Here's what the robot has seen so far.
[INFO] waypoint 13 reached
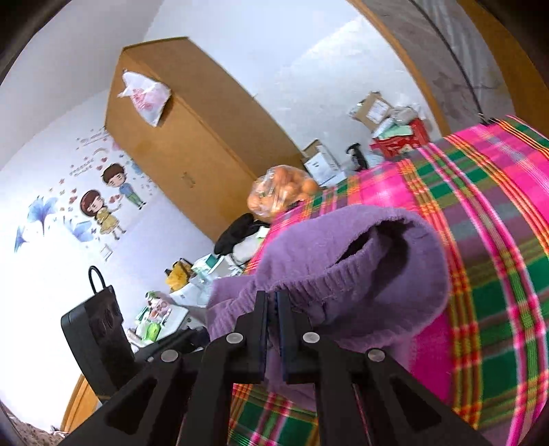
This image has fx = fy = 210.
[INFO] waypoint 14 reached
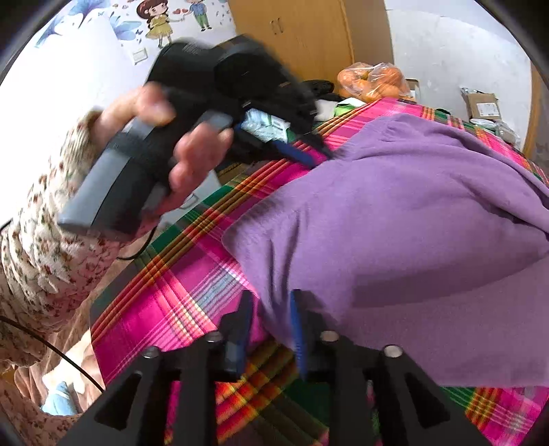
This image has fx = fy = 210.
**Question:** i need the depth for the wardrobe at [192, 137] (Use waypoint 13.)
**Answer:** Approximately 0.980 m.

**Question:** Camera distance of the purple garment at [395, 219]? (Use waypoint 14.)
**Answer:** Its depth is about 0.135 m.

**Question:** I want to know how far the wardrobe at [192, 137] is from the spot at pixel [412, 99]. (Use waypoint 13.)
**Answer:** Around 1.271 m.

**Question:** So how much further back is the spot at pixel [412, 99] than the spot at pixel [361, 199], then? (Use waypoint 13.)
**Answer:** It's 0.406 m farther away.

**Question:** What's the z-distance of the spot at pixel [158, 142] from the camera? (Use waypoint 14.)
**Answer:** Roughly 0.091 m.

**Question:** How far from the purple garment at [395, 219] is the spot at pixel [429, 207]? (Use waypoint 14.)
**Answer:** The distance is about 0.038 m.

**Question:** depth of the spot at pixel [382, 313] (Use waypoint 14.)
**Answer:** It's 0.103 m away.

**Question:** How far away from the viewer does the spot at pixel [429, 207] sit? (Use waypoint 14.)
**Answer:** 0.132 m from the camera.

